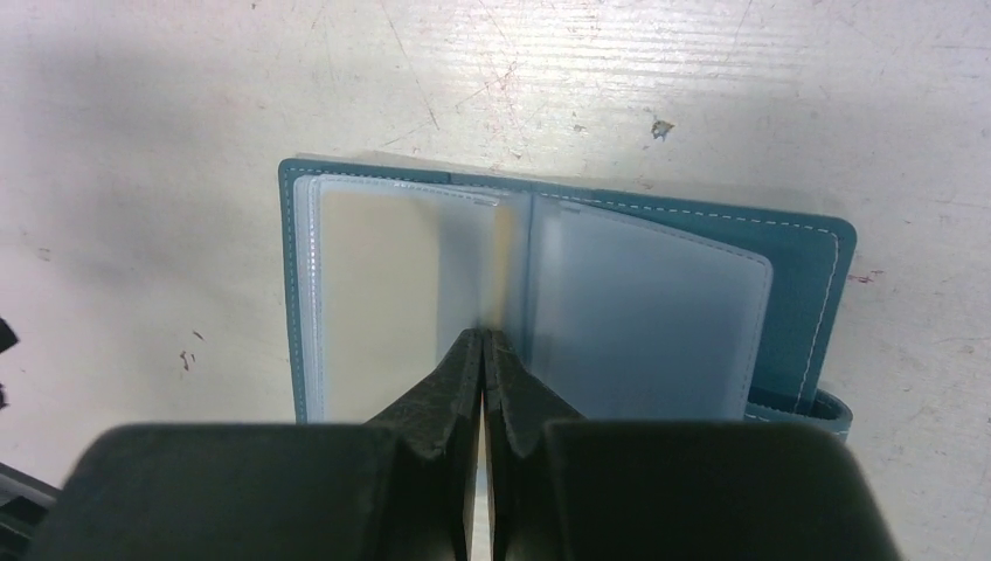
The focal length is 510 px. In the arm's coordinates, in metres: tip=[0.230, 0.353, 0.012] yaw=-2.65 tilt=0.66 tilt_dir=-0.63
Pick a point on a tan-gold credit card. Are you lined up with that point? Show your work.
Tan-gold credit card: pixel (374, 292)
Spot straight below the gripper: (490, 330)
Gap right in the image ≈ -0.034 m
Gap up in the image ≈ 0.013 m
Image right, in the arm's axes = (cos(yaw), sin(yaw)) = (cos(-2.65), sin(-2.65)) = (-0.882, -0.472)
Image up, in the arm's axes = (-sin(yaw), cos(yaw)) = (0.472, -0.882)
Move = gap right × image right + gap up × image up = -0.034 × (-0.882, -0.472) + 0.013 × (0.472, -0.882) = (0.036, 0.005) m
Goal = tip + move = (0.230, 0.353) + (0.036, 0.005) = (0.266, 0.358) m
Distance to move = √(0.036² + 0.005²) = 0.036 m
Lined up (within 0.02 m)? 0.036 ≥ 0.02, so no
